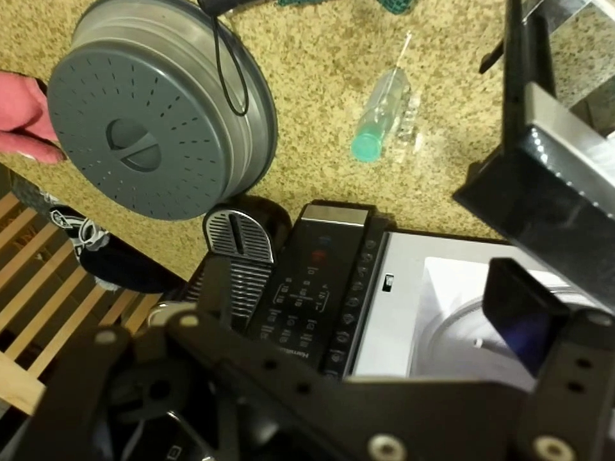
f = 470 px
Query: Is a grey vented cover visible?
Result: Yes
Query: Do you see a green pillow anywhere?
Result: No
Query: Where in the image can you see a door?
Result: (584,211)
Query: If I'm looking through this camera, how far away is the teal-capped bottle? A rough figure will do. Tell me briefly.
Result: Approximately 373 mm.
